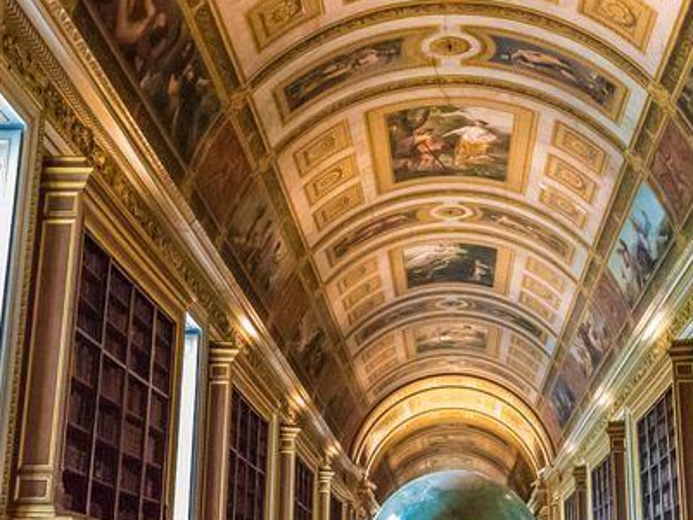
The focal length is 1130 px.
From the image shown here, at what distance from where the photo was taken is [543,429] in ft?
127

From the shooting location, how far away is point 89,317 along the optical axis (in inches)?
489

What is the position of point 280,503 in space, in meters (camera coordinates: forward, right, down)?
(24.95, -1.37, 5.27)

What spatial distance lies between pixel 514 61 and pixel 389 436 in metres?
28.3

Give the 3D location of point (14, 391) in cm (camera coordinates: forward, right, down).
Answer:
(1062, -297, 118)

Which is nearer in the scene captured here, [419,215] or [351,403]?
[419,215]

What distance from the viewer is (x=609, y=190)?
19.8 metres

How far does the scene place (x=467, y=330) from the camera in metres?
34.2

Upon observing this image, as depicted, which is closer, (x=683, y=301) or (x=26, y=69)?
(x=26, y=69)

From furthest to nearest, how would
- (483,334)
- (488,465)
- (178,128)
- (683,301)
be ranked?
1. (488,465)
2. (483,334)
3. (683,301)
4. (178,128)

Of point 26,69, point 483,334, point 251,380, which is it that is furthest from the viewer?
point 483,334

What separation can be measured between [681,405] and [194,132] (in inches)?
342

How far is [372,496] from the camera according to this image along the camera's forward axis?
45.5 metres

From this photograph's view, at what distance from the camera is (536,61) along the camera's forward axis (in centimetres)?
1730

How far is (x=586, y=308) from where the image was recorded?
83.4 feet

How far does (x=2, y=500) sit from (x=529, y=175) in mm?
13738

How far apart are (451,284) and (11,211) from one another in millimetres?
19823

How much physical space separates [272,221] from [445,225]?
643 centimetres

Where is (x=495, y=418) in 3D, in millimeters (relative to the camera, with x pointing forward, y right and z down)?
(43794, 5822, 6168)

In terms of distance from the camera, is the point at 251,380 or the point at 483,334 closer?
the point at 251,380

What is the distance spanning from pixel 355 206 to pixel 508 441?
1024 inches

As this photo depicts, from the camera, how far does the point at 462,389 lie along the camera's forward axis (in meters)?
40.8

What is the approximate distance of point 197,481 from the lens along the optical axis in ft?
57.5
